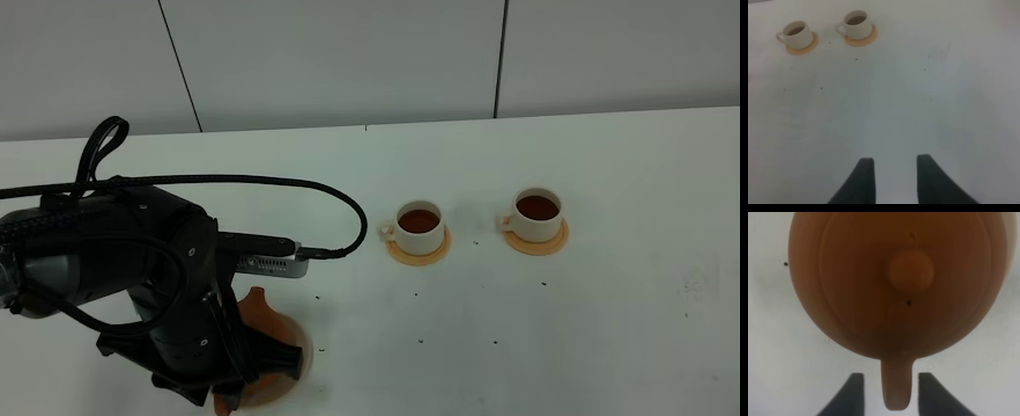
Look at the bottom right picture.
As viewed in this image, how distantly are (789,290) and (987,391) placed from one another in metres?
0.161

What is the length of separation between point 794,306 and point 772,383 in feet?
0.222

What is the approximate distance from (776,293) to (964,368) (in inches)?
5.57

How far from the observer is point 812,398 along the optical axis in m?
0.203

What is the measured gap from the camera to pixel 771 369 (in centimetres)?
19.6

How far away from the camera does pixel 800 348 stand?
188 mm

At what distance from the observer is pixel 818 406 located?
8.06 inches

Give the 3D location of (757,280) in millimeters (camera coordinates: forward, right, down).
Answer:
(171, -85, -23)

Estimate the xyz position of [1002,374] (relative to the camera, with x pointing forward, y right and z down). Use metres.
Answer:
(0.191, 0.085, 0.043)

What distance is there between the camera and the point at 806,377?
0.197 metres

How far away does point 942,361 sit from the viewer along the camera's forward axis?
188 mm

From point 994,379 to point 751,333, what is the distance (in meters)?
0.179

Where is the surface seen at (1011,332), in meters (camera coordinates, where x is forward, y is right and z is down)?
(0.178, 0.086, 0.012)

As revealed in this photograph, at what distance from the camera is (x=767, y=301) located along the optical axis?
0.577ft

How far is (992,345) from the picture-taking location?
0.598 feet

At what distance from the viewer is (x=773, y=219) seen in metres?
0.157

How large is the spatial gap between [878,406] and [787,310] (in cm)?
9.9

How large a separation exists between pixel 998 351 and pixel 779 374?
162 millimetres
